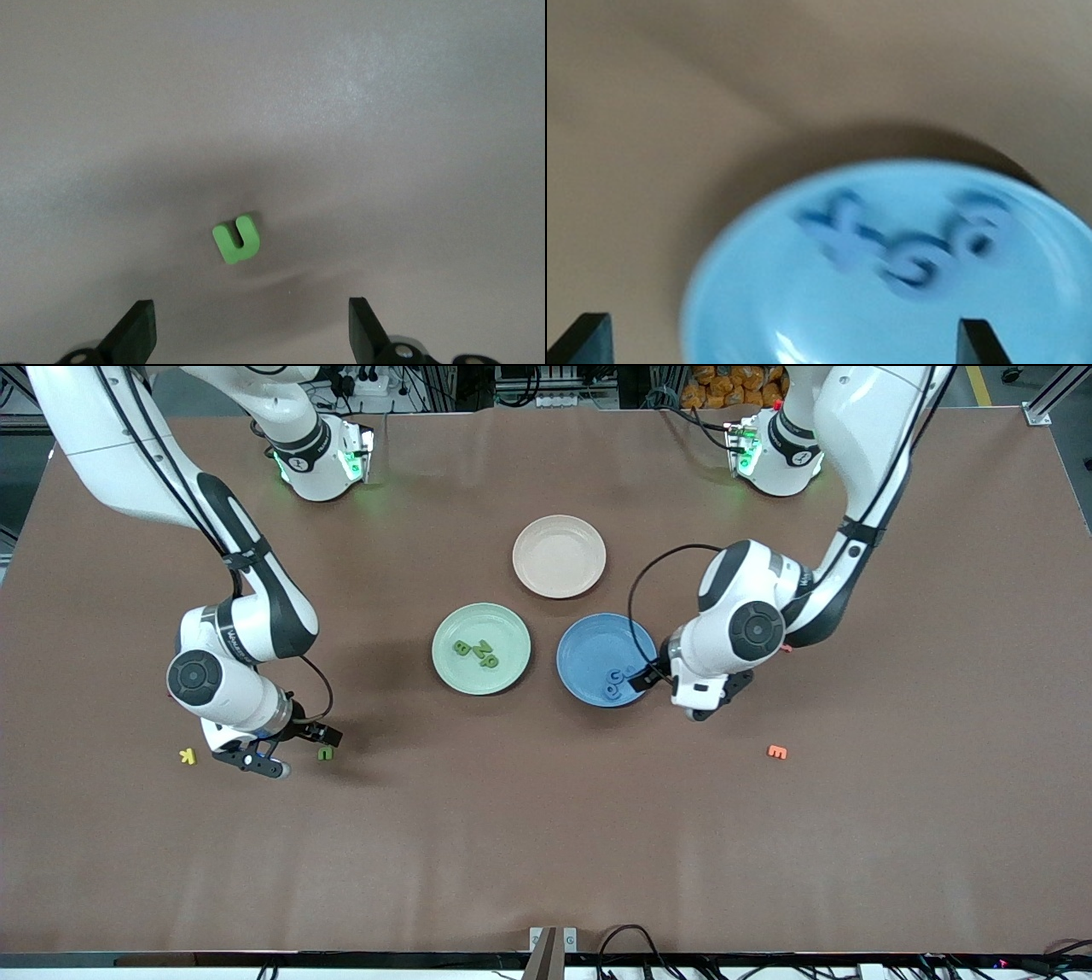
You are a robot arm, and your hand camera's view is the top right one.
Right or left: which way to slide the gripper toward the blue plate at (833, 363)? right
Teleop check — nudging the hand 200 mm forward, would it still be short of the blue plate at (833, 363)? no
